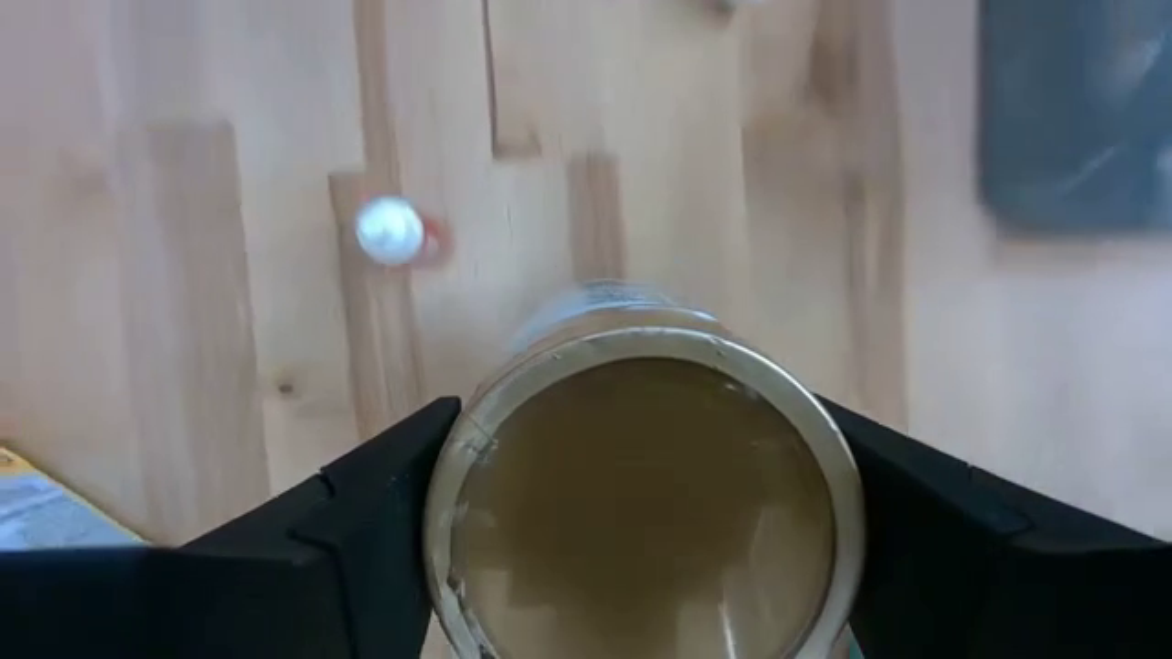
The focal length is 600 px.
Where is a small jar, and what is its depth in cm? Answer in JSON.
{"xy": [640, 486], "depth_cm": 8.0}
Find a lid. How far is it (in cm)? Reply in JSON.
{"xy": [640, 431], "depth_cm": 7.9}
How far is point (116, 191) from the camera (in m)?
0.201
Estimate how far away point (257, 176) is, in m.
0.203
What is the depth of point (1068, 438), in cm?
22.0
